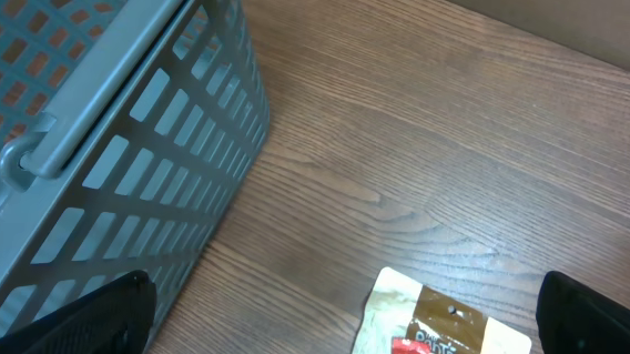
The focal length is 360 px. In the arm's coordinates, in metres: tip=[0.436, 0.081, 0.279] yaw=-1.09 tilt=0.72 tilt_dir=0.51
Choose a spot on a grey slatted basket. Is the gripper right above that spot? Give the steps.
Grey slatted basket: pixel (122, 171)
Where the gripper would land: (346, 271)
Error right in the image ≈ -0.109 m
Error up in the image ≈ 0.050 m
Image right, in the arm's axes = (cos(yaw), sin(yaw)) = (cos(-1.09), sin(-1.09)) = (0.462, -0.887)
Image up, in the arm's axes = (-sin(yaw), cos(yaw)) = (0.887, 0.462)
Move = error right * image right + error up * image up = -0.109 * (0.462, -0.887) + 0.050 * (0.887, 0.462) = (-0.006, 0.120) m
Target = tip + move = (0.436, 0.081) + (-0.006, 0.120) = (0.430, 0.201) m
Distance to move = sqrt((-0.006)^2 + 0.120^2) = 0.120 m
Lined up (within 0.02 m)? 0.120 >= 0.02, so no
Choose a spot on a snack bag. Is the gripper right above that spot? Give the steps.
Snack bag: pixel (413, 314)
Where the gripper would land: (346, 271)
Error right in the image ≈ 0.065 m
Error up in the image ≈ -0.040 m
Image right, in the arm's axes = (cos(yaw), sin(yaw)) = (cos(-1.09), sin(-1.09)) = (0.462, -0.887)
Image up, in the arm's axes = (-sin(yaw), cos(yaw)) = (0.887, 0.462)
Move = error right * image right + error up * image up = 0.065 * (0.462, -0.887) + (-0.040) * (0.887, 0.462) = (-0.005, -0.076) m
Target = tip + move = (0.436, 0.081) + (-0.005, -0.076) = (0.431, 0.005) m
Distance to move = sqrt((-0.005)^2 + (-0.076)^2) = 0.076 m
Lined up (within 0.02 m)? 0.076 >= 0.02, so no
